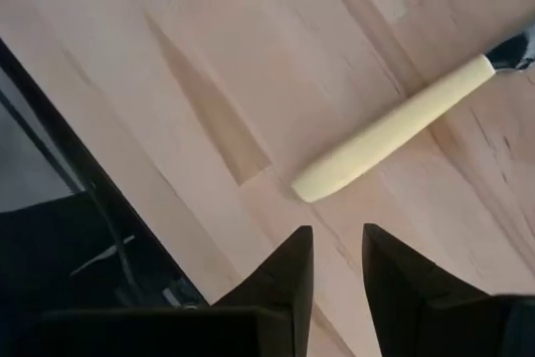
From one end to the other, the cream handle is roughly 114 millimetres.
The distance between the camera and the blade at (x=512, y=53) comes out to 130 millimetres.
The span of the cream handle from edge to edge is 16 millimetres.
